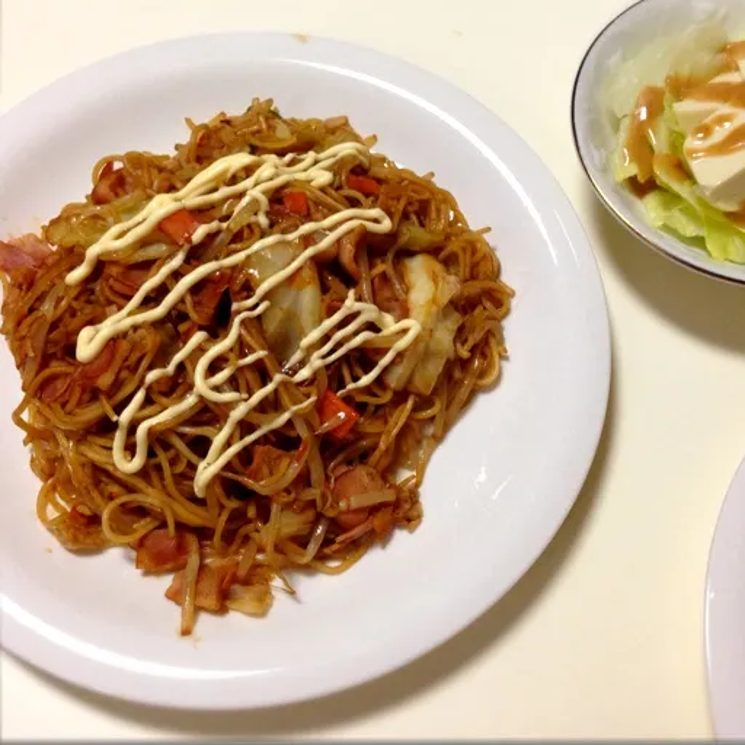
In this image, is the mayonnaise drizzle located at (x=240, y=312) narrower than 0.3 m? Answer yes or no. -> yes
